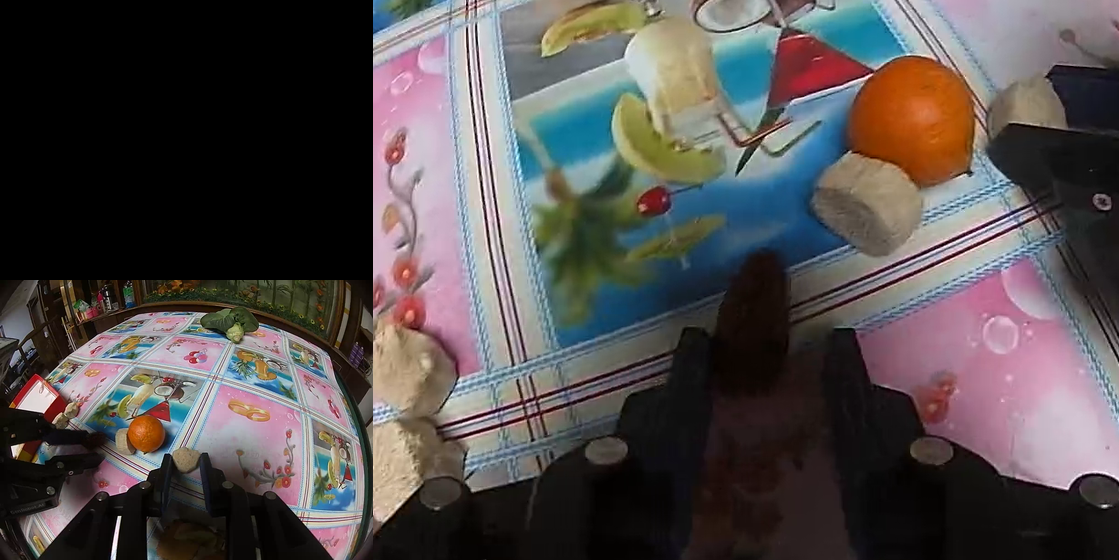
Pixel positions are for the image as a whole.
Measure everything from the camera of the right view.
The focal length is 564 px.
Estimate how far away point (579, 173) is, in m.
0.150
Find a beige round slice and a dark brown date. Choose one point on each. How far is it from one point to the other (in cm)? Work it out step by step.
Beige round slice: pixel (865, 204), depth ~ 12.3 cm
Dark brown date: pixel (753, 325), depth ~ 12.0 cm
Offset across the image ~ 3.6 cm
Depth offset = 12.3 - 12.0 = 0.3 cm
Straight-line distance = sqrt(offset across the image**2 + depth offset**2) = sqrt(3.6**2 + 0.3**2) = 3.6 cm
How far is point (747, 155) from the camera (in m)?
0.152
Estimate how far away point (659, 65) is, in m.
0.167
